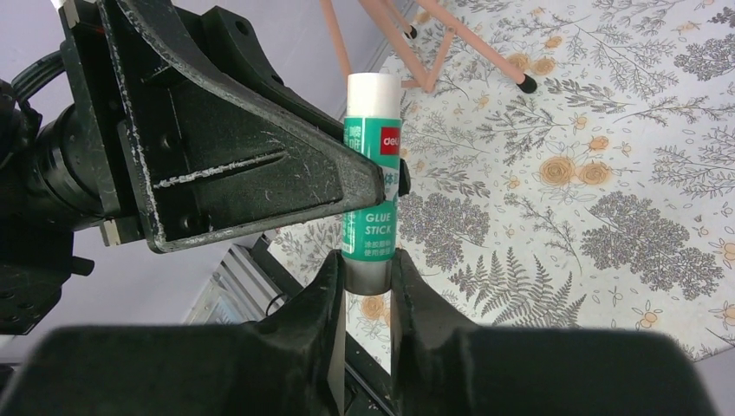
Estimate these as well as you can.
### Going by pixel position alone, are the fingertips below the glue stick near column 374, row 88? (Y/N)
Y

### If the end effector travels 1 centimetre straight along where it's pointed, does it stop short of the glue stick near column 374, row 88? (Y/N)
Y

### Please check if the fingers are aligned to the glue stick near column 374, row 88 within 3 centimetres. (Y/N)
N

